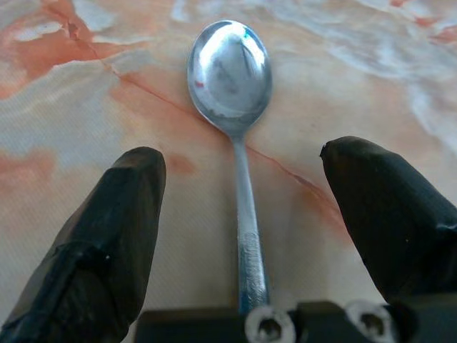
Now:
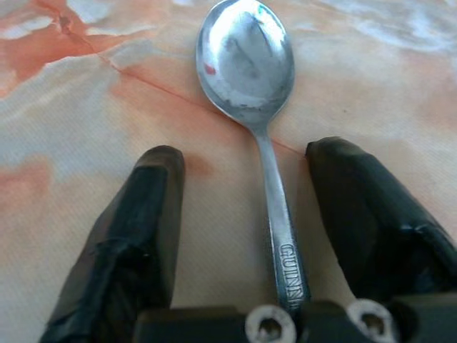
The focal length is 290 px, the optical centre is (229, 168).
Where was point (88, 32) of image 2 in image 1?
[93, 39]
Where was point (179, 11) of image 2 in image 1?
[176, 26]
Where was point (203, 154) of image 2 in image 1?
[187, 155]
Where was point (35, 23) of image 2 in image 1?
[46, 27]
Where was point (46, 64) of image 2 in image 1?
[54, 66]
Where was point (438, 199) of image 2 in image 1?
hidden
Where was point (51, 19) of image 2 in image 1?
[61, 25]
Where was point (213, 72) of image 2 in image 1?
[201, 85]
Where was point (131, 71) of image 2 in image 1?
[129, 77]
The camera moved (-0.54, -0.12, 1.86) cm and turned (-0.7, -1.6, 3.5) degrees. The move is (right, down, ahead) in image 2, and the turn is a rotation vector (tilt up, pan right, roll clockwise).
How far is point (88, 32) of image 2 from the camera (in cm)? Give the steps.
Match in image 1: (93, 39)
Lens distortion: small
Without the rotation = (93, 39) rotated by (0.7, 1.6, -3.5) degrees = (94, 45)
Parallax in y = 45 − 32 = 13 px
Pixels from centre = 45 − 168 = -123 px
Depth = (focal length × move down − pixels from centre × move ahead) / parallax = (290 × (-0.12) − (-123) × 1.86) / 13 = (-34.8 − (-228.78)) / 13 = 193.98 / 13 = 14.9 cm
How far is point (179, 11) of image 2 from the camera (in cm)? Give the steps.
Match in image 1: (176, 26)
Lens distortion: small
Without the rotation = (176, 26) rotated by (0.7, 1.6, -3.5) degrees = (175, 26)
Parallax in y = 26 − 11 = 15 px
Pixels from centre = 26 − 168 = -142 px
Depth = (focal length × move down − pixels from centre × move ahead) / parallax = (290 × (-0.12) − (-142) × 1.86) / 15 = (-34.8 − (-264.12)) / 15 = 229.32 / 15 = 15.3 cm
